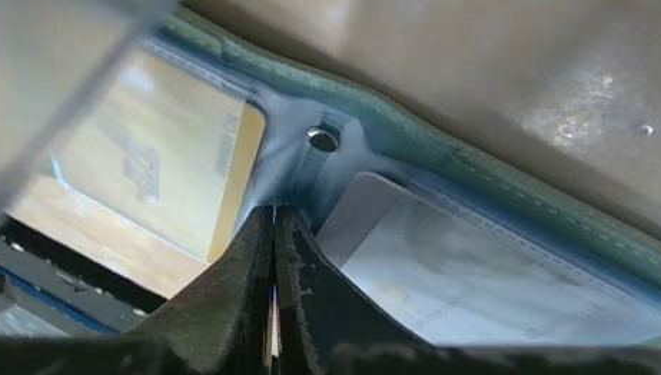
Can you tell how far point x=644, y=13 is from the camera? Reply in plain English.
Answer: From the viewpoint of this photo, point x=644, y=13 is 7.6 centimetres away.
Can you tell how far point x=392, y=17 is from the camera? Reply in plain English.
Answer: From the viewpoint of this photo, point x=392, y=17 is 9.2 centimetres away.
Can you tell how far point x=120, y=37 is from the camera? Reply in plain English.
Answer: From the viewpoint of this photo, point x=120, y=37 is 11.3 centimetres away.
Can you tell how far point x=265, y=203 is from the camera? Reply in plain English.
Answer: From the viewpoint of this photo, point x=265, y=203 is 14.0 centimetres away.
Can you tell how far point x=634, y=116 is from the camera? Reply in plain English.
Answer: From the viewpoint of this photo, point x=634, y=116 is 9.0 centimetres away.
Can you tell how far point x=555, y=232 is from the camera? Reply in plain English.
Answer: From the viewpoint of this photo, point x=555, y=232 is 10.9 centimetres away.
